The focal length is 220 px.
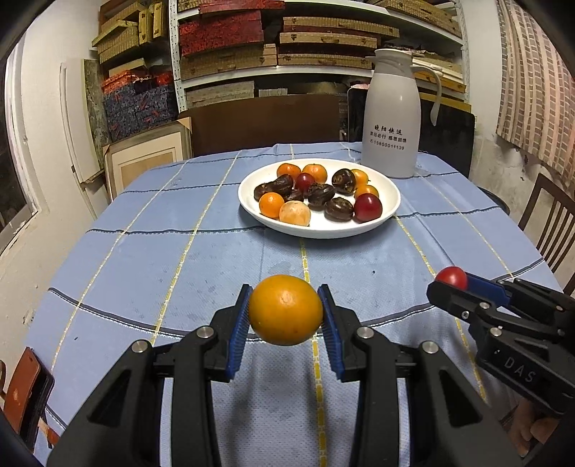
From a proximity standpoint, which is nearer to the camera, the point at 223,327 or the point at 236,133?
the point at 223,327

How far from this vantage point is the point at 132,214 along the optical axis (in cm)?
37.4

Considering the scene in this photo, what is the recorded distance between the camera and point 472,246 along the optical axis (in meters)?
0.247

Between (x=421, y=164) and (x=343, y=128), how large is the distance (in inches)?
29.63

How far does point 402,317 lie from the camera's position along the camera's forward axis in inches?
7.25

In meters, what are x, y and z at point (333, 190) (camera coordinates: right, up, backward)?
(0.072, 0.067, -0.314)

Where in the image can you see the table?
[161,259]

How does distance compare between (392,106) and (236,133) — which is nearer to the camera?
(392,106)

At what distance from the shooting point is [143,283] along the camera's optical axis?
0.776ft

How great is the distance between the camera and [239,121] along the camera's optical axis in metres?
1.061

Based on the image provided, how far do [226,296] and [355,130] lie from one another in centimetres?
116.8

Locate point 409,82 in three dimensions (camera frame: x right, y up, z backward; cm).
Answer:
(26.1, 32.3, -32.2)

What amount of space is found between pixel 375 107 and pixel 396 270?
353 millimetres

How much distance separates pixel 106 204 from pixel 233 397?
155.9 centimetres

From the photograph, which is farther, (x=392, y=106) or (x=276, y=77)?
(x=276, y=77)

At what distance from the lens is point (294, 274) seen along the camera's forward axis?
0.240 meters

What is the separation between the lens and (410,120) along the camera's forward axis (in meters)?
0.364

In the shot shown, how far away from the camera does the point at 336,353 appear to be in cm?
7.1

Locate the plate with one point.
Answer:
(390,201)
